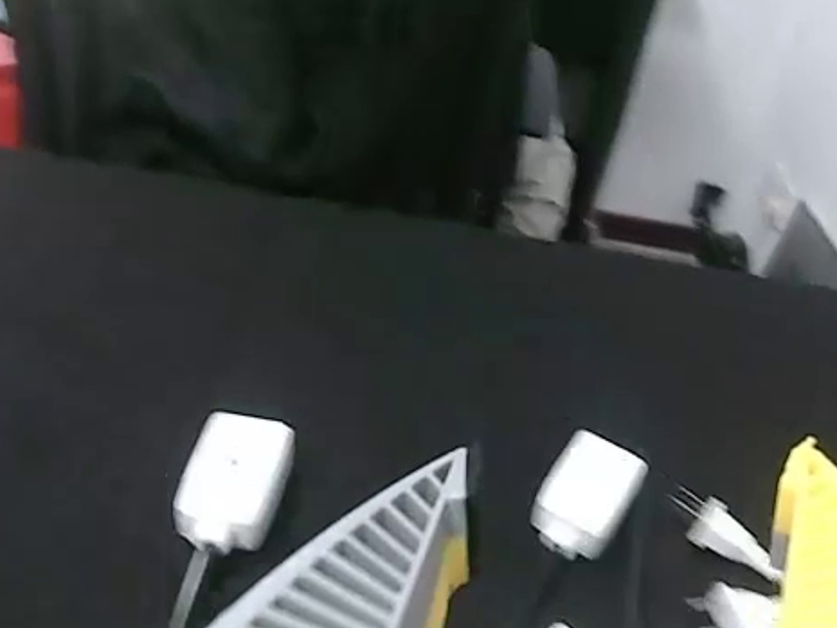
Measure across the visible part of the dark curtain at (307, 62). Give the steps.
True span: about 36.5 cm
Opposite edges: (22, 62), (524, 62)
Apparent span = 524 - 22 = 502 px
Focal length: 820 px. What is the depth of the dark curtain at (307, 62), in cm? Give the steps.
Depth = focal length * true span / apparent span = 820 * 36.5 / 502 = 59.6 cm
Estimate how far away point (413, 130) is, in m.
0.648
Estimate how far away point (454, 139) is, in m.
0.680
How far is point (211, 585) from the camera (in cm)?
28.3
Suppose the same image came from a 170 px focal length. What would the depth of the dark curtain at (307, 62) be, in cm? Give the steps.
Depth = focal length * true span / apparent span = 170 * 36.5 / 502 = 12.4 cm
